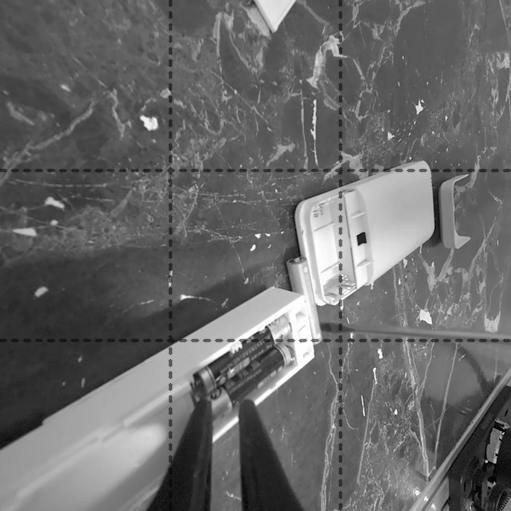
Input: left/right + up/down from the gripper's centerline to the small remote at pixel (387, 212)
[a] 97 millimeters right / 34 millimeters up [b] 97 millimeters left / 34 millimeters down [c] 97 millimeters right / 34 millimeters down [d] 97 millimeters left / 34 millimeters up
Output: a
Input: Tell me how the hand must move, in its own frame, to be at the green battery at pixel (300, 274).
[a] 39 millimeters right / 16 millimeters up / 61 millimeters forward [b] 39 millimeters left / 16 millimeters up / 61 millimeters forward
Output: a
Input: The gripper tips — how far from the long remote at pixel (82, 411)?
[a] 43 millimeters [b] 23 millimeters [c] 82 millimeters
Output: a
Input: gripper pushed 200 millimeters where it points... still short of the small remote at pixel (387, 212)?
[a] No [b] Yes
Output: a
